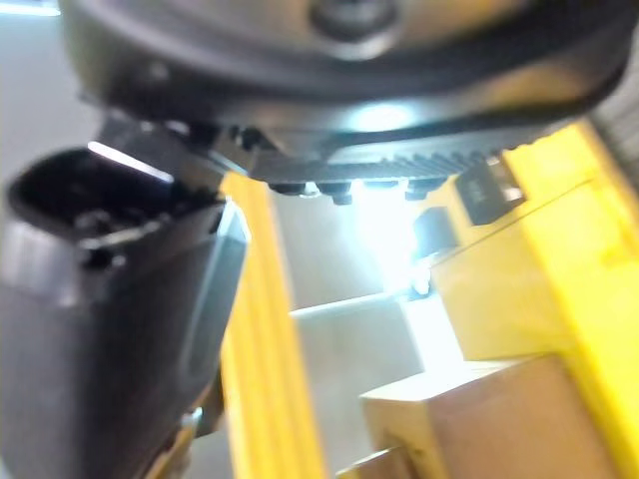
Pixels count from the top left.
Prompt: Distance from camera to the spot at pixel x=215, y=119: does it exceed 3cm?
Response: Yes

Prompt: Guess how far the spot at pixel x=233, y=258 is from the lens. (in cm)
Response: 6.9

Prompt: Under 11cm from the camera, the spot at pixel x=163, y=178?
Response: Yes

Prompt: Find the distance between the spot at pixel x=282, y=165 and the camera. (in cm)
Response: 6.8

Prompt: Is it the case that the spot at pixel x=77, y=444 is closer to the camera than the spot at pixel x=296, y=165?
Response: Yes

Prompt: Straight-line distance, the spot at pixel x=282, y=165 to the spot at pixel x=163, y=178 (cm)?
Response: 2.6

